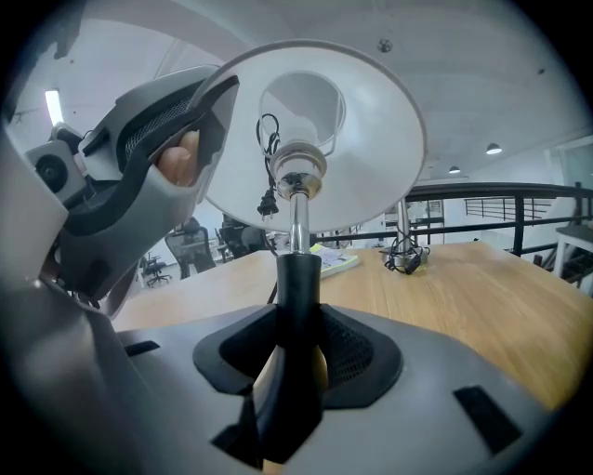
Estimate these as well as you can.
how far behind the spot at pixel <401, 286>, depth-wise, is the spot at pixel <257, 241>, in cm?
134.2
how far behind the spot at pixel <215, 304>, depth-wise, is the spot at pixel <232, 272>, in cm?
23.1
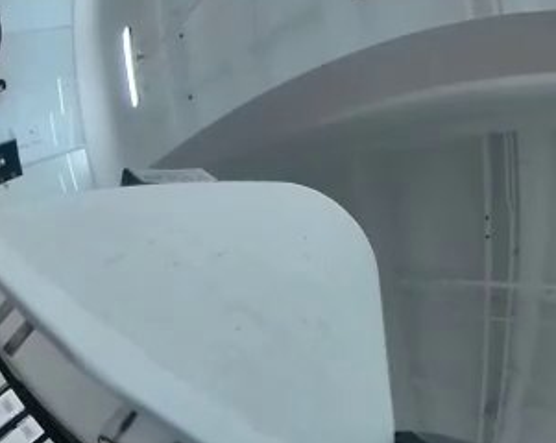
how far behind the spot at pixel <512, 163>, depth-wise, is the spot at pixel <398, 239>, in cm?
91.0
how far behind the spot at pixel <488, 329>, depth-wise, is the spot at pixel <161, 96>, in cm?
297.2
